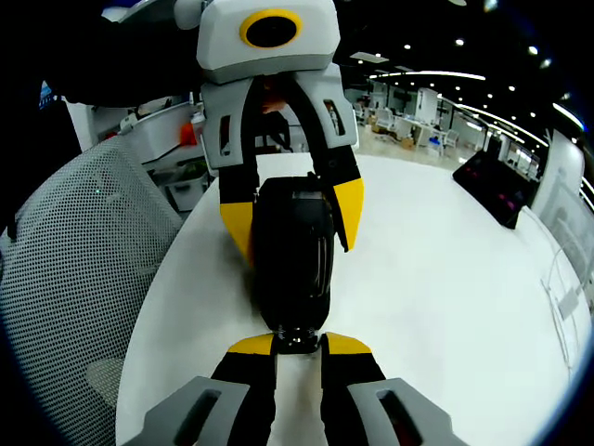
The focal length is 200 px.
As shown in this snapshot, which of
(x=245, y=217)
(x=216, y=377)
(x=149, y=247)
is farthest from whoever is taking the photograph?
(x=149, y=247)

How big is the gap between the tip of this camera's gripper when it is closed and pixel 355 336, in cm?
3.8

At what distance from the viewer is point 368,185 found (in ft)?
1.030

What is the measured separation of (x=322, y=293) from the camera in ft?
0.355

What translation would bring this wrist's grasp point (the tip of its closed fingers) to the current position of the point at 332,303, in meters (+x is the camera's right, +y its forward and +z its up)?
(0.023, 0.024, 0.009)

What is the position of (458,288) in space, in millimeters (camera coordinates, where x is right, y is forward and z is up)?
(165, 150, -53)

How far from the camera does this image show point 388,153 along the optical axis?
9.182 feet

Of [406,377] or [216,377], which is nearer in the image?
[216,377]

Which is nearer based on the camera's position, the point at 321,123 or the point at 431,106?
the point at 321,123

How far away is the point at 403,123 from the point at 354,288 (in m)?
4.648

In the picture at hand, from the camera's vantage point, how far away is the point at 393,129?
11.552 feet

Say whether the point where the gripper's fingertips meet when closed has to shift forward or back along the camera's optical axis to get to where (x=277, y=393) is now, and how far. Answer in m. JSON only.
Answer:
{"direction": "back", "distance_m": 0.030}

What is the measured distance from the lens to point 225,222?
0.383ft

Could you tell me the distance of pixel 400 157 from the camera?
8.938 ft

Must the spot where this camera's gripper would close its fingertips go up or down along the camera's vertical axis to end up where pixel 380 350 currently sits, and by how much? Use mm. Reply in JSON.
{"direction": "down", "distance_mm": 20}

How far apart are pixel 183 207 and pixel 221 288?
1.479 m

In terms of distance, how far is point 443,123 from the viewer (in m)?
3.481

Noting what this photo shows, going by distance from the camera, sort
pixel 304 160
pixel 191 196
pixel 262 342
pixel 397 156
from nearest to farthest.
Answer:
1. pixel 262 342
2. pixel 304 160
3. pixel 191 196
4. pixel 397 156

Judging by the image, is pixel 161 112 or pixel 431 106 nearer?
pixel 161 112

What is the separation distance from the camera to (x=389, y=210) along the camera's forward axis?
0.833 ft

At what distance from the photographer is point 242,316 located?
0.139m

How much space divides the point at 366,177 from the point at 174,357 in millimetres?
377

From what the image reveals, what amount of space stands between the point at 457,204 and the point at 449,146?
16.916ft

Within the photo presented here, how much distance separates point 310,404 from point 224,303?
0.336 ft

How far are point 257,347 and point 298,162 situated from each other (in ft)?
1.284

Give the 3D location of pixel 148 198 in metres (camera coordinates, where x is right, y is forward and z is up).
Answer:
(-0.195, 0.195, 0.050)

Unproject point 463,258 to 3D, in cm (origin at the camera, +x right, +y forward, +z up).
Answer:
(20.6, 18.1, -2.7)
